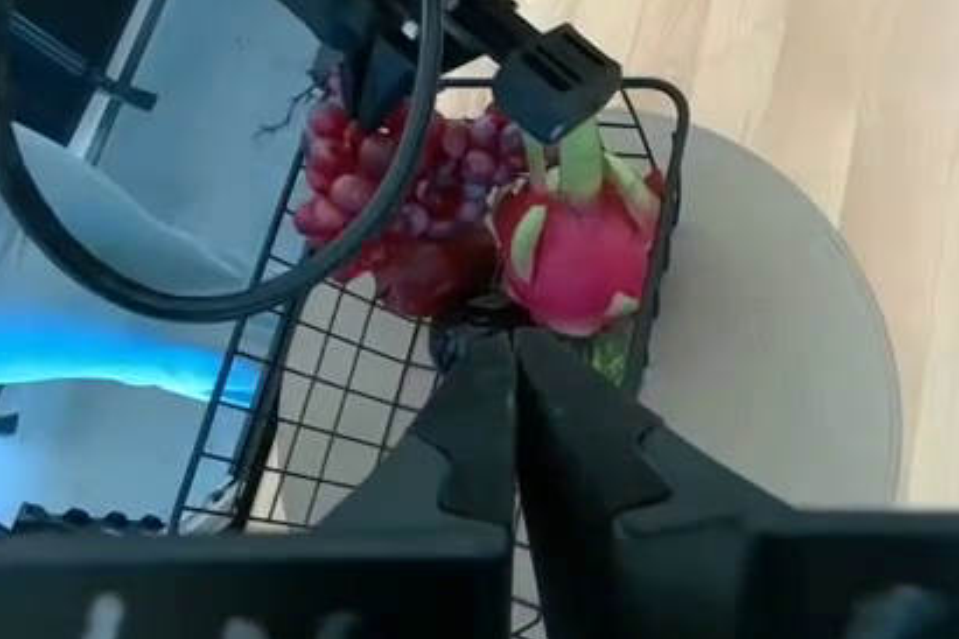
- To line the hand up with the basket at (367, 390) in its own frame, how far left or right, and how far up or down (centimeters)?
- Left 5.5 centimeters; down 21.3 centimeters
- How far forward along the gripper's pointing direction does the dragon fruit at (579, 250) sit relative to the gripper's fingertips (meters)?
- 0.244 meters
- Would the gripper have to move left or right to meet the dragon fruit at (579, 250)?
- Right
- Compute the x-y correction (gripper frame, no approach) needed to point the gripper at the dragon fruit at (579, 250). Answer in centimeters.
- Right 6.0 centimeters; down 7.4 centimeters
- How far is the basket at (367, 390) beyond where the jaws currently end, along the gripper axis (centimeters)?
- 34.6 centimeters
